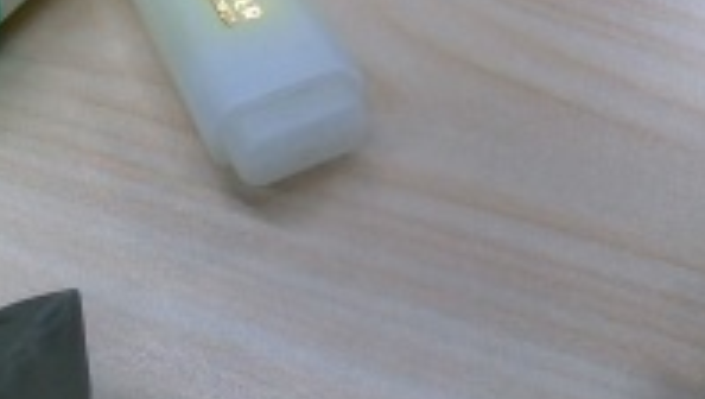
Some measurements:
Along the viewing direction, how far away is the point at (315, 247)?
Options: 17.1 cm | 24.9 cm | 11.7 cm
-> 11.7 cm
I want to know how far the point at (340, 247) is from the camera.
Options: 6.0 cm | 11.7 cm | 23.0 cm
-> 11.7 cm
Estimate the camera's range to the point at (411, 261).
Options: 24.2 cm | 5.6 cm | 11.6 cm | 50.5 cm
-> 11.6 cm
